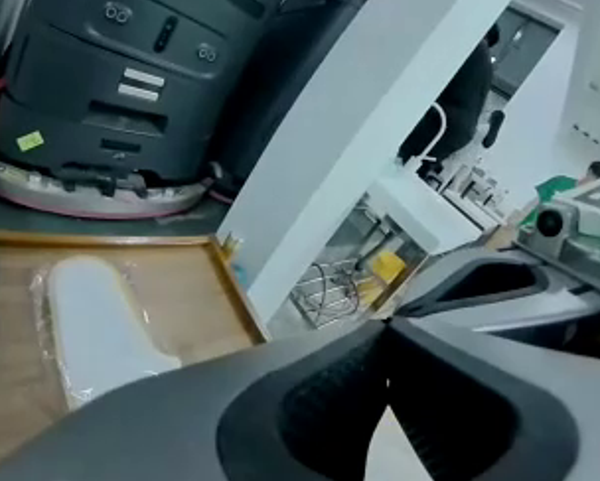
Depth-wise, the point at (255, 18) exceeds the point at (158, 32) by 92 millimetres.
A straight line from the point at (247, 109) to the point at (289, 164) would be 428 millimetres long.
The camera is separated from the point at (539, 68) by 3593 millimetres.
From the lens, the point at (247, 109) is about 1064 millimetres away.
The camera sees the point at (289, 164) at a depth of 791 millimetres.
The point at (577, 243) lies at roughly 123 millimetres from the camera.
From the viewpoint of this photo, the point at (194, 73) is 696 millimetres away.
